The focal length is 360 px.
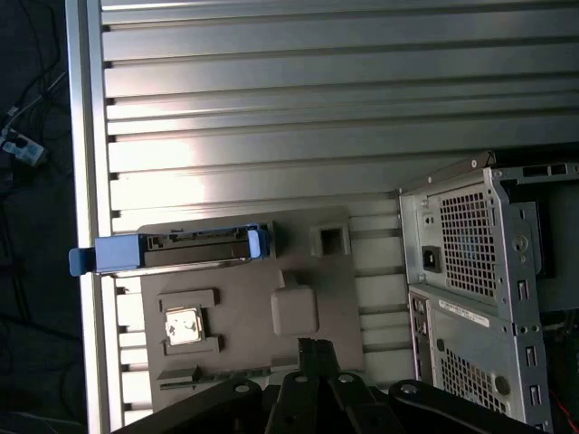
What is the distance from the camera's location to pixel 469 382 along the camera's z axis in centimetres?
25.9

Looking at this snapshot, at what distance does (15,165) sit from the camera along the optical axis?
115.8 centimetres

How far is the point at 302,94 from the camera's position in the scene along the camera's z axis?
0.379 meters

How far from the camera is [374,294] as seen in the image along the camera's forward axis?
0.374m

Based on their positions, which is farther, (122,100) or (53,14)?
(53,14)

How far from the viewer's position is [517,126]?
0.384m

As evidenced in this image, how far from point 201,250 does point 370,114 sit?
252mm

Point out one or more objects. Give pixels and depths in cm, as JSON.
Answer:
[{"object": "grey tray", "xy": [236, 312], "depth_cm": 36.5}]

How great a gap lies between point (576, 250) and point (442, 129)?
199 millimetres

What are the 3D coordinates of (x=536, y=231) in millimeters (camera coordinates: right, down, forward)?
(144, 6, 207)

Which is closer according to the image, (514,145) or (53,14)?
(514,145)

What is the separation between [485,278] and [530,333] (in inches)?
2.19

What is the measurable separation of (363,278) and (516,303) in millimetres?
179

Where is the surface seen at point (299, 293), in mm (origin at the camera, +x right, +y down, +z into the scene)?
(7, 46, 229)

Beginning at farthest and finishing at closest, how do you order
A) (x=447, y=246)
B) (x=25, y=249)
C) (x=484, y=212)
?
(x=25, y=249), (x=447, y=246), (x=484, y=212)

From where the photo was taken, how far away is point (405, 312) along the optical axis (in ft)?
1.227

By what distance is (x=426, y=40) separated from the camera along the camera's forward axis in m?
0.384

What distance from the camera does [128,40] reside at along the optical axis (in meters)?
0.376
